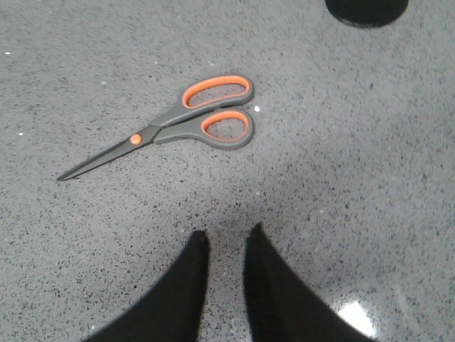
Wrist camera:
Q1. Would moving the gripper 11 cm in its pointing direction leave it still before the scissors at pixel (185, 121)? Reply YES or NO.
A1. YES

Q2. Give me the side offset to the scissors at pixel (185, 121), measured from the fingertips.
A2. Estimate: 0.037 m left.

